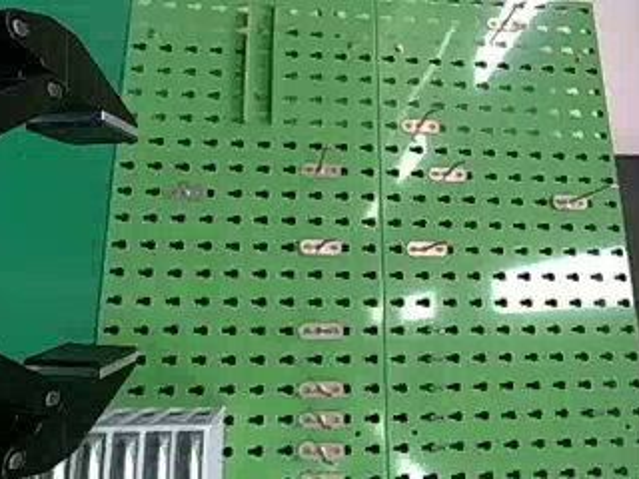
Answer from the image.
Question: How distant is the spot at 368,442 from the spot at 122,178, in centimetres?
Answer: 64cm.

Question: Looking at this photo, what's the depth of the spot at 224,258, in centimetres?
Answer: 77cm.

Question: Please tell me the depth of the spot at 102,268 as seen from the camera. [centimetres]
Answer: 75cm.

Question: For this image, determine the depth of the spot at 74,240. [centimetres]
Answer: 65cm.

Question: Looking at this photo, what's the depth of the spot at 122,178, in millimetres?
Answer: 786mm.

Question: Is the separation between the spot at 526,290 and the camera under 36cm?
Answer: No.

